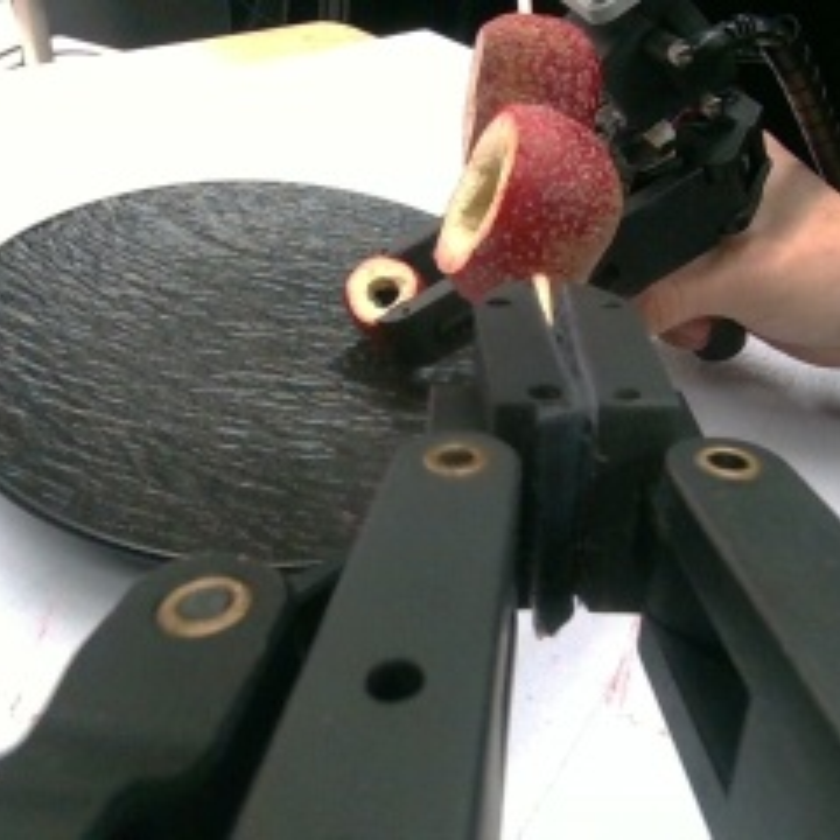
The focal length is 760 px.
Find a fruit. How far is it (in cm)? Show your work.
Location: (379, 285)
Edge pixels: (349, 310), (406, 264)
Size in the image = √((406 − 349)² + (310 − 264)²) = 73 px
True size ≈ 2.6 cm
Distance from the camera = focal length × true size ÷ size in the image = 760 × 2.6 ÷ 73 = 27.1 cm
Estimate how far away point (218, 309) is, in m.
0.277
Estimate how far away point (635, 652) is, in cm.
21.5
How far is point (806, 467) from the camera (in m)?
0.295
